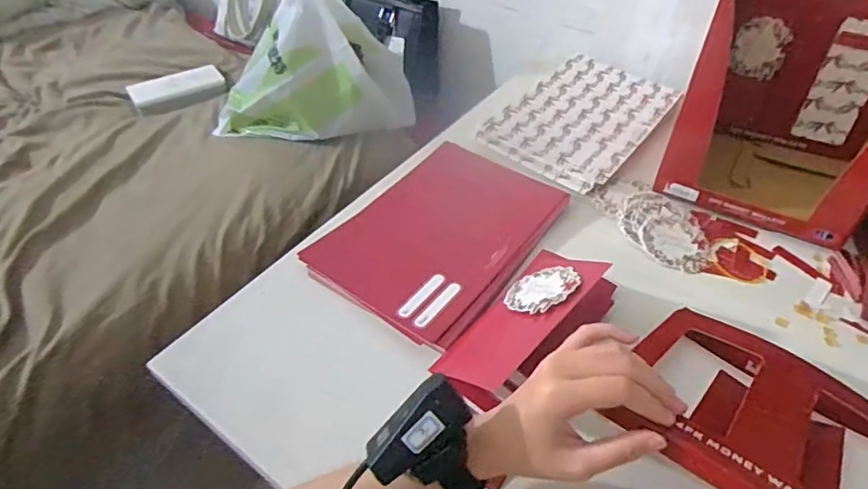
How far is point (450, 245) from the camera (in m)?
0.593
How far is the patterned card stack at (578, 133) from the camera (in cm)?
74.4
